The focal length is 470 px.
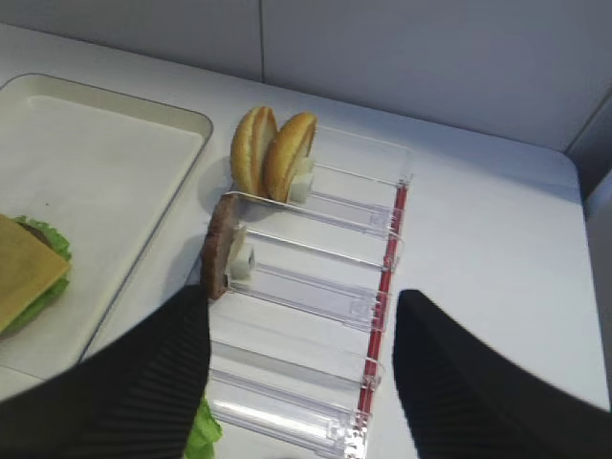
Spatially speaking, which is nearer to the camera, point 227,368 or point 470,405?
point 470,405

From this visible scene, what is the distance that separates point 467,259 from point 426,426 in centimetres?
40.6

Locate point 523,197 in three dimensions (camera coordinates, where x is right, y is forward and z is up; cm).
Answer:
(24.6, 53.8, 2.0)

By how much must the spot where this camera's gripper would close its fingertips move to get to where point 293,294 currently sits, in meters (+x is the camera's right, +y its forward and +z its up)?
(-0.014, 0.318, -0.049)

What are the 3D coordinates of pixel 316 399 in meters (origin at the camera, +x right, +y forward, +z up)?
(0.006, 0.385, -0.151)

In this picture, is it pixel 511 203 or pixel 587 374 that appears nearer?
pixel 587 374

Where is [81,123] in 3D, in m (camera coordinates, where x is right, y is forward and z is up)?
(-0.266, 0.552, 0.107)

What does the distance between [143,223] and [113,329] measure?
111 millimetres

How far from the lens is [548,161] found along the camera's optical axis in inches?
22.75

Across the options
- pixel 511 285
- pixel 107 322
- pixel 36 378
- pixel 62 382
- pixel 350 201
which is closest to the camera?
pixel 62 382

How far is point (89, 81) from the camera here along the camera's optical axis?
600 millimetres

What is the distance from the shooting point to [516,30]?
1.626 feet

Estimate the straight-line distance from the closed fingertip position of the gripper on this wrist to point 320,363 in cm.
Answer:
29.9

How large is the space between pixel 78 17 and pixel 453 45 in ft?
1.60

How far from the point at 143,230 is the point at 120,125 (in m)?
0.16

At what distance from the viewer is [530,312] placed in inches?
17.65

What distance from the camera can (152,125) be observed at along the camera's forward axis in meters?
0.56

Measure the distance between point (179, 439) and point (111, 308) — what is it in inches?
13.60

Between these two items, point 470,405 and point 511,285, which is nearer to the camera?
point 470,405

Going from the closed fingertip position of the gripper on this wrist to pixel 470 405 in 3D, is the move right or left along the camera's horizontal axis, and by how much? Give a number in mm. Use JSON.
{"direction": "right", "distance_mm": 26}

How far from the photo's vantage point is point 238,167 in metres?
0.44

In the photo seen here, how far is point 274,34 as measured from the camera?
580 millimetres

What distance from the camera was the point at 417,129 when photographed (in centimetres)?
59.5

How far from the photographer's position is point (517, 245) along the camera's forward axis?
0.49 meters

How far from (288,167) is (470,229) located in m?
0.21

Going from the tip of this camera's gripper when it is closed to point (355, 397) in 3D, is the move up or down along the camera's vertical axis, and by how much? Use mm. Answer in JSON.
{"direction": "down", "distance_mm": 126}

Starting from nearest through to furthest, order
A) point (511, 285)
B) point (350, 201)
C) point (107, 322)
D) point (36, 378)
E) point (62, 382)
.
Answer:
1. point (62, 382)
2. point (36, 378)
3. point (107, 322)
4. point (511, 285)
5. point (350, 201)
